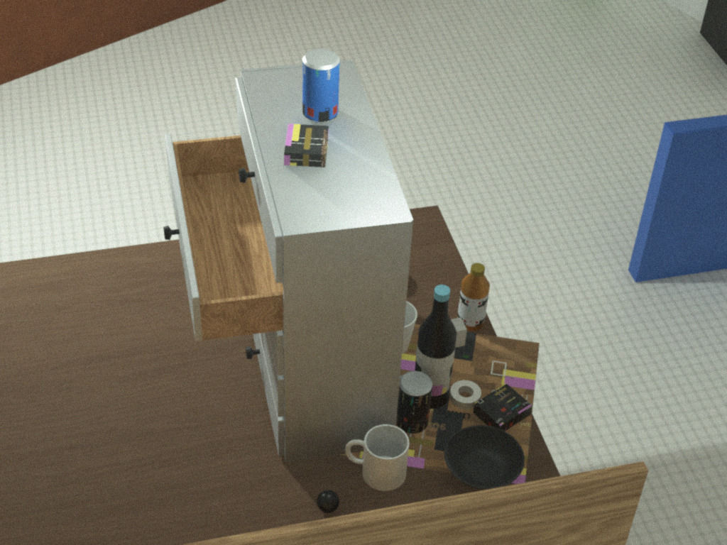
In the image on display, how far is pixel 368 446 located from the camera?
2.40 m

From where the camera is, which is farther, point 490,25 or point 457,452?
point 490,25

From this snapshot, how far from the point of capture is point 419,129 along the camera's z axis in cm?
431.5

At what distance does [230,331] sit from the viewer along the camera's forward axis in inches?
85.48

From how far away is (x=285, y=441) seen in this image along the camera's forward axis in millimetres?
2385

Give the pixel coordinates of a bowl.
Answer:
(484, 457)

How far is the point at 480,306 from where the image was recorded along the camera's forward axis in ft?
8.76

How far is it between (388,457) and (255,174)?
24.82 inches

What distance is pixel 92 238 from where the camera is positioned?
3.83 m

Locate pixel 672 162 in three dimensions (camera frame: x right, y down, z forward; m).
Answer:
(0.865, -0.307, 3.465)

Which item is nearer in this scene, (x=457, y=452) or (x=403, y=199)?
(x=403, y=199)

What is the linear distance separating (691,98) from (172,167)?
2.70 m

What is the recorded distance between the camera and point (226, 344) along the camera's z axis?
2660 mm

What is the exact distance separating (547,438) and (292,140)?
1.45 meters

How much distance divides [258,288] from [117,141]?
6.846 feet

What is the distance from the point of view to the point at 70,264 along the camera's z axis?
282.8 cm

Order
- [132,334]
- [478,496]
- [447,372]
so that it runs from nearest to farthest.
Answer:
[478,496] → [447,372] → [132,334]

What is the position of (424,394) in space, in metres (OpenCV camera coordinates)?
(0.119, 0.239, 2.418)
